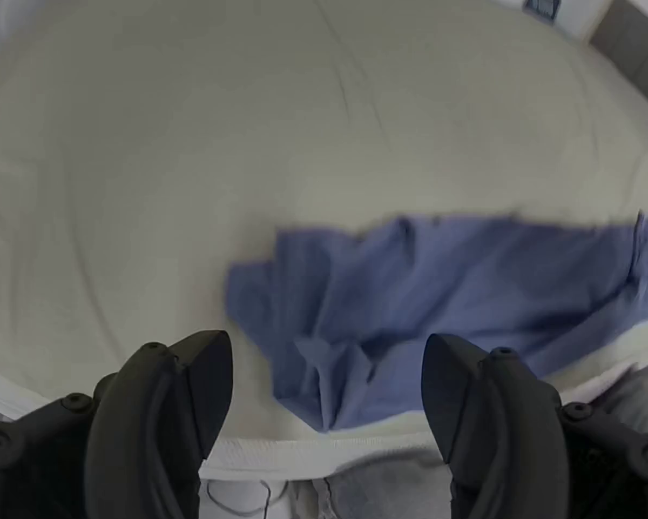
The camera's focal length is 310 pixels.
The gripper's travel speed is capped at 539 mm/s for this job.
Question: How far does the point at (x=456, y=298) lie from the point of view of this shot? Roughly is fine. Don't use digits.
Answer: Twenty-seven centimetres.

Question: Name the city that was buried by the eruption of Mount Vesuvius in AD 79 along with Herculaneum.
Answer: Pompeii was buried along with Herculaneum in AD 79.

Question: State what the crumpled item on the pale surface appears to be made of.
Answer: Woven fabric

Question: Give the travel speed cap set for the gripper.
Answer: The gripper's travel speed is capped at 539 mm/s.

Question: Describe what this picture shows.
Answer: A crumpled blue-purple piece of cloth lies on a pale, cream-colored covered surface, with two black gripper fingers reaching in from the bottom.

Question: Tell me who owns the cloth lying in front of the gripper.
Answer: Can't tell from the photo

